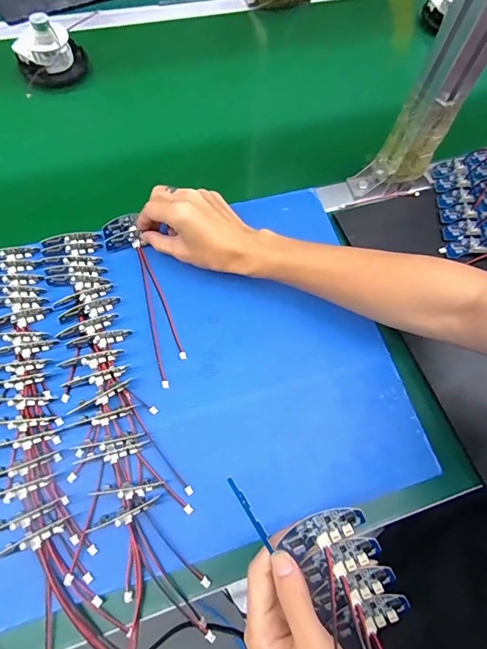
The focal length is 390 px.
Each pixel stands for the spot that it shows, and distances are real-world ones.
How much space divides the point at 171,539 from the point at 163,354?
169 millimetres

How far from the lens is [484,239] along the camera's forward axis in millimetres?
473

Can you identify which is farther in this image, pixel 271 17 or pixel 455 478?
pixel 271 17

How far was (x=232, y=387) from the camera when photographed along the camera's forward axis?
40.2 cm

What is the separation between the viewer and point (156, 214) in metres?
0.393

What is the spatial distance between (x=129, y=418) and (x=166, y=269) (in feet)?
0.555

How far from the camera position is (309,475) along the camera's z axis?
369 mm

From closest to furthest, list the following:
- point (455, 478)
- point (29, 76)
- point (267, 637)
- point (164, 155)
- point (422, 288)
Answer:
point (267, 637) → point (422, 288) → point (455, 478) → point (29, 76) → point (164, 155)

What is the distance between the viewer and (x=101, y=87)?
0.738 meters

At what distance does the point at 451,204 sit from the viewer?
1.675 feet

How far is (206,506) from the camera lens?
1.152 feet

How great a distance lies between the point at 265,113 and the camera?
0.834 meters

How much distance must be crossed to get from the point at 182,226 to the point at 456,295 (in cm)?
25.7

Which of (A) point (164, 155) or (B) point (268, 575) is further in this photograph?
(A) point (164, 155)

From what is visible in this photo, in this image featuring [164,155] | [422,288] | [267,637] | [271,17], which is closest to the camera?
[267,637]

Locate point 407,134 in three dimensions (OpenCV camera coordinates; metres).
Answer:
(0.184, -0.213, 0.437)

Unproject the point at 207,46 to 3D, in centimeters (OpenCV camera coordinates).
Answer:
(-6.7, -51.6, 72.4)

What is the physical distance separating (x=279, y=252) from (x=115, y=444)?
237 mm

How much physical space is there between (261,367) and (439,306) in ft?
0.583

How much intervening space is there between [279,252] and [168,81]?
563 mm

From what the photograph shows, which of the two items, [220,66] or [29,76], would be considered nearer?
[29,76]

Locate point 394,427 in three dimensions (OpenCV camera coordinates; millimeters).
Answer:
(152, 103, 393)

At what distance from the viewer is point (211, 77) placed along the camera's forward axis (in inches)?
30.05
